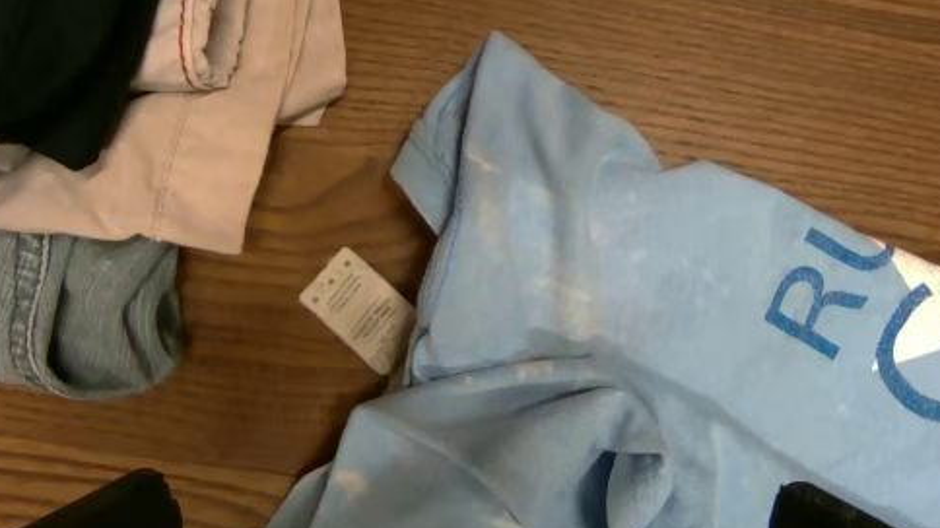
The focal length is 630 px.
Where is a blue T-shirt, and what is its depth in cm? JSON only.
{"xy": [690, 350], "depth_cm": 24.0}
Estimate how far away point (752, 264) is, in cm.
24.0
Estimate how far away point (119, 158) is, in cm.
18.5
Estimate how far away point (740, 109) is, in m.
0.24
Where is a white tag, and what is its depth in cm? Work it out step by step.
Pixel: (352, 299)
Opposite edges: (340, 338), (389, 285)
Size in pixels = √((389 − 340)² + (338 − 285)²) = 72 px
Physical size ≈ 2.6 cm
Depth = focal length × physical size / size in pixels = 630 × 2.6 / 72 = 22.8 cm
